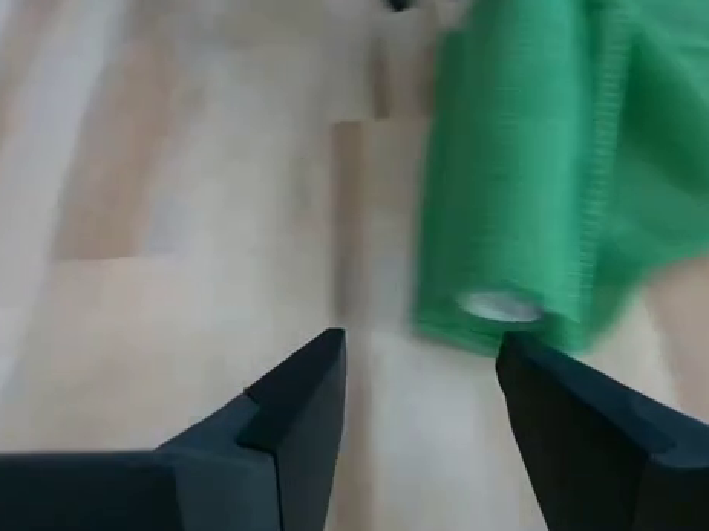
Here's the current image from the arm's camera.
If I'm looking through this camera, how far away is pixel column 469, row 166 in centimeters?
Approx. 12.1cm.
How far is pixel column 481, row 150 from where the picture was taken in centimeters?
Approx. 12.0cm.
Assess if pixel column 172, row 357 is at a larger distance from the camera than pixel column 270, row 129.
No.
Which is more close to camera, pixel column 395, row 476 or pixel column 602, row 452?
Pixel column 602, row 452.
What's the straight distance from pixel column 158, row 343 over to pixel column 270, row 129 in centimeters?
Approx. 8.0cm.
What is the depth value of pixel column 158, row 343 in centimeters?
Approx. 14.2cm.
